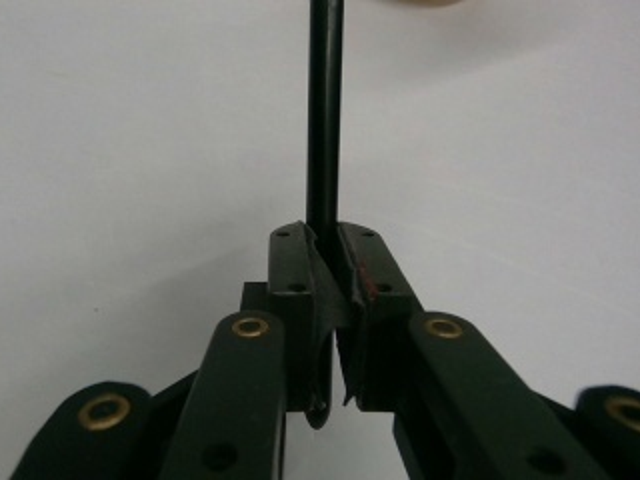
Question: Estimate how far from the lens the spot at column 23, row 73 is. A rough figure will do. Tell me briefly.
Answer: Depth: 151 millimetres.

Question: Is the spot at column 69, row 393 out past 84 millimetres from the camera?
Answer: yes

Question: Which of these two is further from the camera: the spot at column 51, row 173, the spot at column 473, row 51? Tell me briefly.
Answer: That's the spot at column 473, row 51.

Question: Along the viewing direction, how far away is the spot at column 31, row 231? A rough figure will do. Tell me briefly.
Answer: 127 millimetres.

Question: The spot at column 7, row 267 vs the spot at column 281, row 285: is the first one nearer the camera?
Answer: no

Question: Distance, the spot at column 23, row 73 to the spot at column 51, row 173? A rough figure will do. Tell me briefly.
Answer: Straight line: 47 millimetres.

